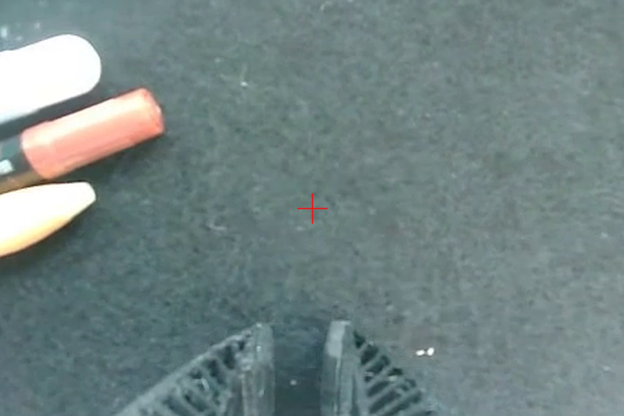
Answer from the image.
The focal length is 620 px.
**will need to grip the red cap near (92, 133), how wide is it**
1.1 centimeters

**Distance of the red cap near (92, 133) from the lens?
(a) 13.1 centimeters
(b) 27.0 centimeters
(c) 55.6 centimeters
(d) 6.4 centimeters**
a

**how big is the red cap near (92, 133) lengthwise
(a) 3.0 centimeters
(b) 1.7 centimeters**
a

